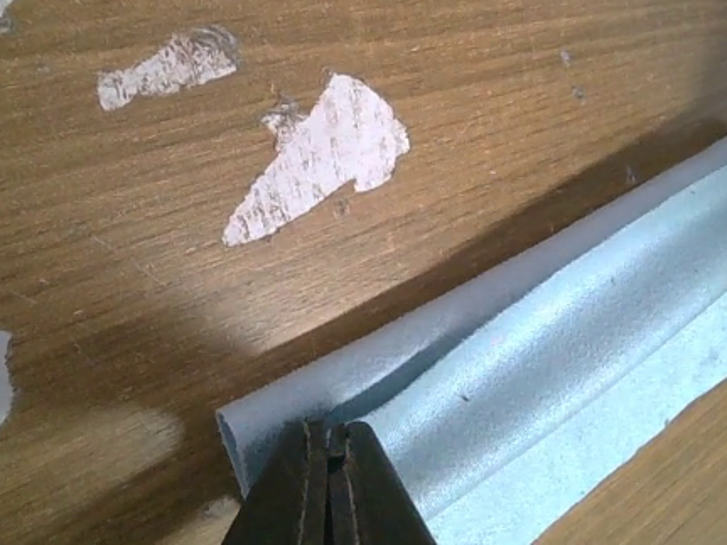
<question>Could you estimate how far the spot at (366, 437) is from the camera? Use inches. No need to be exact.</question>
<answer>~3 inches</answer>
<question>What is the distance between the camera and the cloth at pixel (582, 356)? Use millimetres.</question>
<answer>~121 millimetres</answer>
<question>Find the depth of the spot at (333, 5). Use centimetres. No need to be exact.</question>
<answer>~9 centimetres</answer>
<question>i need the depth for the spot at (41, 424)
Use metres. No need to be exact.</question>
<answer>~0.08 metres</answer>
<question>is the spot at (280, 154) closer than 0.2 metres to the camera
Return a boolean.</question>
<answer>true</answer>
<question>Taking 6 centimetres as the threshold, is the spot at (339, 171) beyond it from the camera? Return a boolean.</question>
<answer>true</answer>
